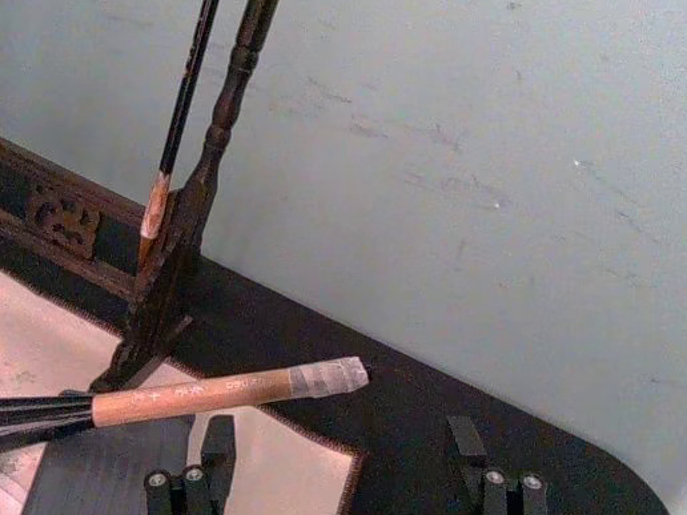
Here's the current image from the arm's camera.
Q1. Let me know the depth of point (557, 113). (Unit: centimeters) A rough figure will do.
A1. 39 centimeters

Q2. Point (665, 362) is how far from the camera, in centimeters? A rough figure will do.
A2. 43 centimeters

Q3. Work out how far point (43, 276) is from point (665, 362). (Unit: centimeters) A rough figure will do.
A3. 49 centimeters

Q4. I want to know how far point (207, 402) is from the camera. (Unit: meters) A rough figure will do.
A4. 0.21 meters

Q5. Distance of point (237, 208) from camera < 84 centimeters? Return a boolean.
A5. true

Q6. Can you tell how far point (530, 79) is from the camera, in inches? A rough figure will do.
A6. 15 inches

